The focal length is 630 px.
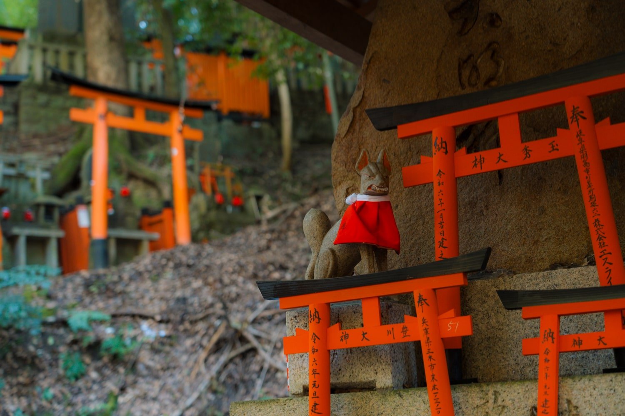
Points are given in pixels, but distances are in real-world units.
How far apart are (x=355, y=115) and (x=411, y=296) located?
1200 mm

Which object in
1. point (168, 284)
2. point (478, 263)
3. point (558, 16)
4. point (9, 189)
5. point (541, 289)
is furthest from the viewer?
point (9, 189)

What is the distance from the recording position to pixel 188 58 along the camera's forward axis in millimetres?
15477

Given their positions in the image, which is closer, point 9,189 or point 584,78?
point 584,78

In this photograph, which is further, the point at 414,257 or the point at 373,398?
the point at 414,257

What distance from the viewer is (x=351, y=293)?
103 inches

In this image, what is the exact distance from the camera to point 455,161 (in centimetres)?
285

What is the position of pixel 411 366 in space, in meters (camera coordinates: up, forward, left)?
(-0.75, 2.99, -0.47)

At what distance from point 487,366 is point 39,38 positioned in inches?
617

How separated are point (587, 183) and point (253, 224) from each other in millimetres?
10210

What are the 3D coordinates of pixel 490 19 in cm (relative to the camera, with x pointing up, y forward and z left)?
(110, 367, -103)

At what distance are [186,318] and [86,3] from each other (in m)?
8.29

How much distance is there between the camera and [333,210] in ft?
35.7

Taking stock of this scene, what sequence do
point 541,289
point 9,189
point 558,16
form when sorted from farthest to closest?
point 9,189
point 558,16
point 541,289

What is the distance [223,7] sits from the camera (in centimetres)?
1266

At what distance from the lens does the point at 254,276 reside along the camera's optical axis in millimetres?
8891

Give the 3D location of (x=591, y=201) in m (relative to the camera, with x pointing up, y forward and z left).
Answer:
(0.03, 2.52, -1.11)

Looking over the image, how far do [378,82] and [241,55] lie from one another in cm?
1238

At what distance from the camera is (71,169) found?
12547 millimetres

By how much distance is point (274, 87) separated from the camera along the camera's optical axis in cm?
1747

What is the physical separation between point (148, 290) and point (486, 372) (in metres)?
6.57

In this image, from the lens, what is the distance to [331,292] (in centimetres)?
266

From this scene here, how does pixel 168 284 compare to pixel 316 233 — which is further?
pixel 168 284
